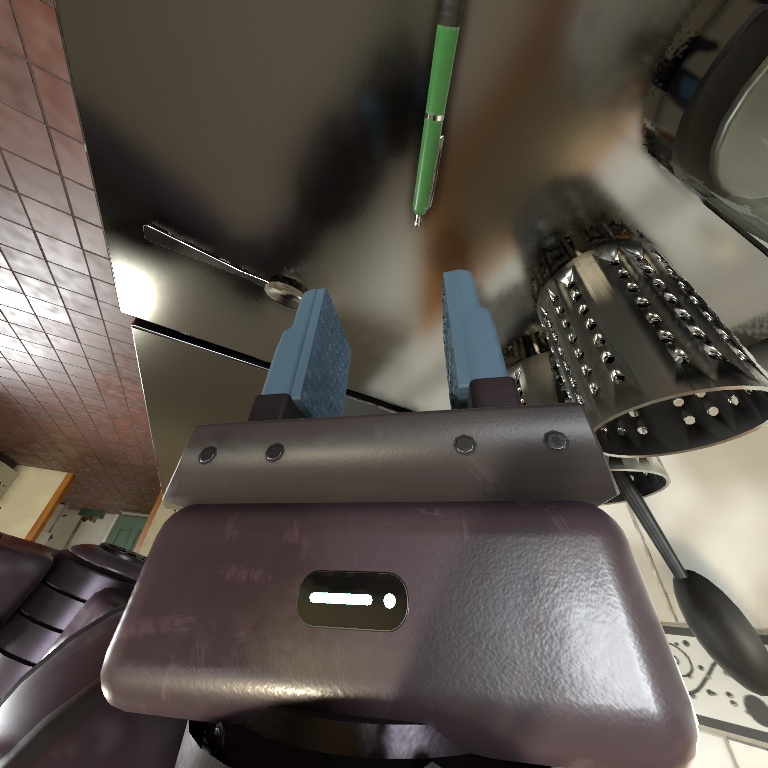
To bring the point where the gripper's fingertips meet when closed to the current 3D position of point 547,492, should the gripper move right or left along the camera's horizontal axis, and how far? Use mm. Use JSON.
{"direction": "right", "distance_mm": 27}

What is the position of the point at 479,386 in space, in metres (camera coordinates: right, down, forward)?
(0.024, 0.001, 0.076)

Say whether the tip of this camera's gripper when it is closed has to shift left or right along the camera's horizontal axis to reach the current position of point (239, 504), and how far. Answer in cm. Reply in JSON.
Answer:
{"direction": "left", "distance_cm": 3.5}

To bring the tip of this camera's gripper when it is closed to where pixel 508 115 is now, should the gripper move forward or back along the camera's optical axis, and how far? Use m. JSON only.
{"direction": "forward", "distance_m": 0.034}

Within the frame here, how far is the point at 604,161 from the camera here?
6.98 inches

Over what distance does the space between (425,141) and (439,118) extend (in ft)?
0.039

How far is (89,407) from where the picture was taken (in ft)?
7.697

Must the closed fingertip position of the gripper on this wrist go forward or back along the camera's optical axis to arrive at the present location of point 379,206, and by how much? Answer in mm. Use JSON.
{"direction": "forward", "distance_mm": 75}

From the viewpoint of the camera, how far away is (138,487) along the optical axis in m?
4.332

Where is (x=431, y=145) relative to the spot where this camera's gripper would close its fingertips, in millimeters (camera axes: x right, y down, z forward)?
(24, -105, 38)

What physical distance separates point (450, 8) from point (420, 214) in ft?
0.281

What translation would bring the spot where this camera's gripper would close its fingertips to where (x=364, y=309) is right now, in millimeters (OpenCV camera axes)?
(-21, -41, 150)

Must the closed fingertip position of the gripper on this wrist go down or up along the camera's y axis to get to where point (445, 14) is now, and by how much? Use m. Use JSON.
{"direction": "up", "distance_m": 0.132}

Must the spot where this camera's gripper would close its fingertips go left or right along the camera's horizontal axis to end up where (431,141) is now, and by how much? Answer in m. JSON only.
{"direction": "right", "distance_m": 0.023}

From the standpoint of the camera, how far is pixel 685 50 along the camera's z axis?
0.141 metres

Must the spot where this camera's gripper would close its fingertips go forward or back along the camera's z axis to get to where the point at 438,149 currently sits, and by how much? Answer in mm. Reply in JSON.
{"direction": "forward", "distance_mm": 40}

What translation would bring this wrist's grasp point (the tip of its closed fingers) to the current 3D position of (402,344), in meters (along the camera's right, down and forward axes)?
(0.017, -0.013, 0.187)

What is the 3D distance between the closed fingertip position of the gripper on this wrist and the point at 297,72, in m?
0.141

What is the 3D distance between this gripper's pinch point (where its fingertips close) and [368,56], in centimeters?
13.4
